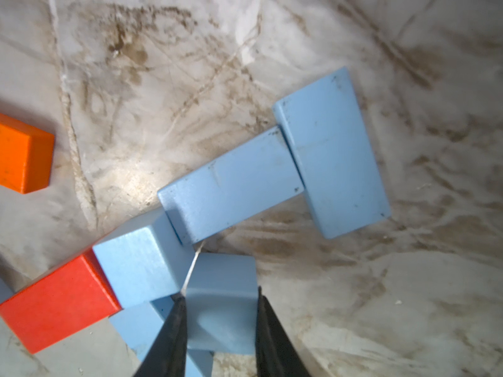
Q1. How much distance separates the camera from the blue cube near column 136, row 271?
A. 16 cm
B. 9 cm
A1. B.

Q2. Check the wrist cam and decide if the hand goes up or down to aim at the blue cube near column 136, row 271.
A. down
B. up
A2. B.

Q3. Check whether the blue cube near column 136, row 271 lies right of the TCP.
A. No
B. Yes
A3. A.

